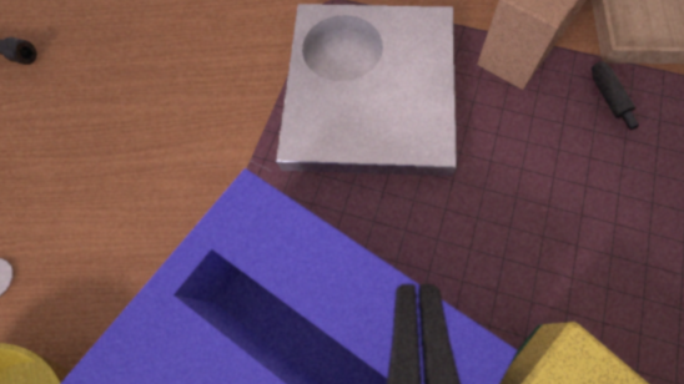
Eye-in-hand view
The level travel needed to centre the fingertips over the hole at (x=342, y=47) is 16 centimeters.
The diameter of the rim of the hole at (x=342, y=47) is 5 centimeters.
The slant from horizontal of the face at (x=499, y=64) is 90°.
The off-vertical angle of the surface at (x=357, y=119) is 90°.
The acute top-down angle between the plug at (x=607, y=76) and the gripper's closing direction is 71°.
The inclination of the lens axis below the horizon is 68°.
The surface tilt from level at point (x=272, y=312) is 0°.
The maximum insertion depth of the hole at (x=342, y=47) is 1 centimeter.
